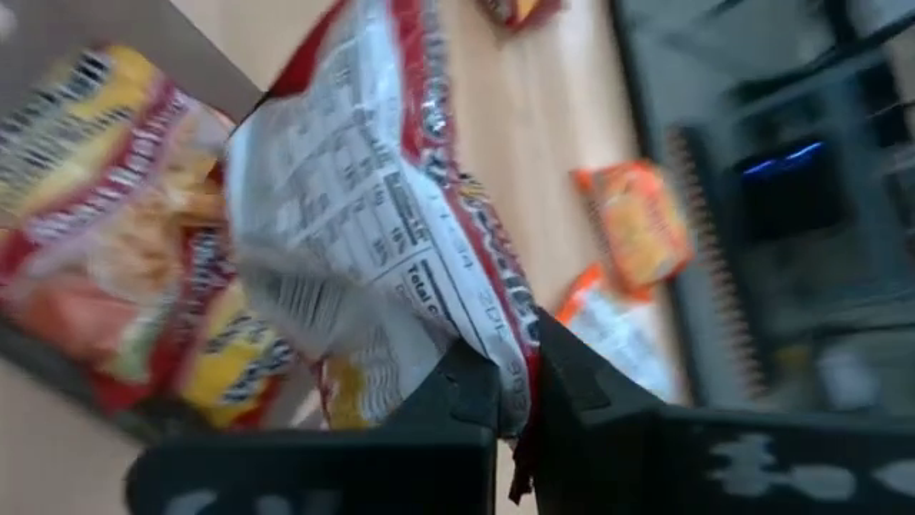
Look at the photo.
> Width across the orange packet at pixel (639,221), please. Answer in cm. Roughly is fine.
About 8 cm.
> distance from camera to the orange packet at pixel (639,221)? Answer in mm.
About 448 mm.
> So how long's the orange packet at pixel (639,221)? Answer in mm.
About 120 mm.
